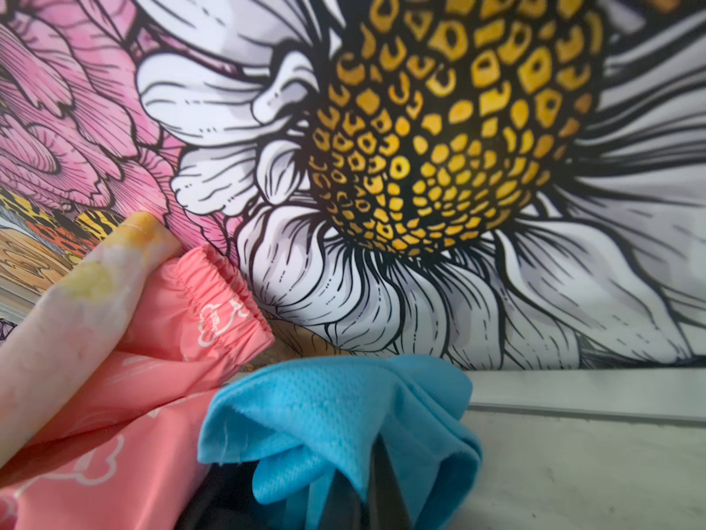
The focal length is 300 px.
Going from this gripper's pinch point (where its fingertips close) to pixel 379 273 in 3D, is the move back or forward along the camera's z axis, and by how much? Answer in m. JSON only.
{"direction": "forward", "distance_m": 0.065}

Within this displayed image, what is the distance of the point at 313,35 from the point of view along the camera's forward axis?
3.41 inches

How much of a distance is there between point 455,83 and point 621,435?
14.6 cm

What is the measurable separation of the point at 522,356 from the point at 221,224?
0.189 meters

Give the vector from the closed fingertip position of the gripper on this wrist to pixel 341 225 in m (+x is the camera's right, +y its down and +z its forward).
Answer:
(-0.008, -0.072, 0.048)

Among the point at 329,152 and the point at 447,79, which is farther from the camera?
the point at 329,152

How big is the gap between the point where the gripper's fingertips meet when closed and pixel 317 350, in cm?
18.8

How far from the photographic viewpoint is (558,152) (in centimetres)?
8.5

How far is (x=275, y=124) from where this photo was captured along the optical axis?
0.366ft

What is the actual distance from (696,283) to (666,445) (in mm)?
60

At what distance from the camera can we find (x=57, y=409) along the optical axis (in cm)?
14.3

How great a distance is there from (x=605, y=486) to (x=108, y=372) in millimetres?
247

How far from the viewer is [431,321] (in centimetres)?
17.5

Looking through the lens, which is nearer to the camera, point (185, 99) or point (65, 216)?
point (185, 99)

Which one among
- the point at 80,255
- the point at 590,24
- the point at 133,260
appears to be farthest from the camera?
the point at 80,255

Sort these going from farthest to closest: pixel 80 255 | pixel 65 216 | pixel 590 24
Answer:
pixel 80 255, pixel 65 216, pixel 590 24

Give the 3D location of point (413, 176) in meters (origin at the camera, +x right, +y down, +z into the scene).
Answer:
(0.022, -0.029, 0.107)

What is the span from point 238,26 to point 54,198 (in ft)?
0.717

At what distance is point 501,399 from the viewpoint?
0.166 m

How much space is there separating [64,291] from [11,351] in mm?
31

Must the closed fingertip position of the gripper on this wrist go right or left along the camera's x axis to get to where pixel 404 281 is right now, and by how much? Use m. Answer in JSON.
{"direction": "right", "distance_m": 0.025}

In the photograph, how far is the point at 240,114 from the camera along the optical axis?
0.374 ft

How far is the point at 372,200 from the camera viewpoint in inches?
4.81

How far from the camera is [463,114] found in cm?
8.7

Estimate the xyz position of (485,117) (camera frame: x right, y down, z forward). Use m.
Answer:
(0.038, -0.039, 0.085)

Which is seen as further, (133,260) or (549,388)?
(133,260)

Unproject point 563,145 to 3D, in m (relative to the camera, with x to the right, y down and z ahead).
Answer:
(0.060, -0.031, 0.083)
